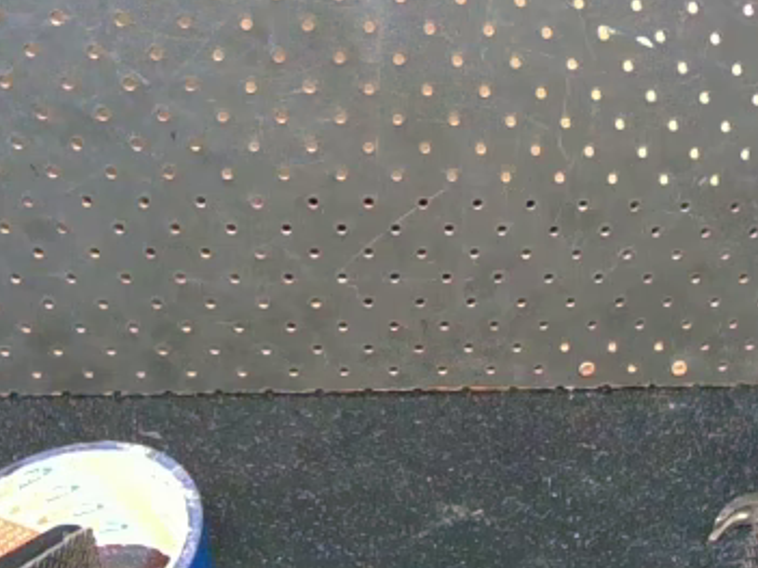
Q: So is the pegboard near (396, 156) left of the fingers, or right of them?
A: left
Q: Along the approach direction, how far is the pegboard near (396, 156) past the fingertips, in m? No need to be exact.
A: 0.24 m
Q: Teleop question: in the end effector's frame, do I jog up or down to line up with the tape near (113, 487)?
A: down
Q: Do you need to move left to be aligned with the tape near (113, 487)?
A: yes
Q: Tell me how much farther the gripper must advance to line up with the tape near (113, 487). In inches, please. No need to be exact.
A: 5 in
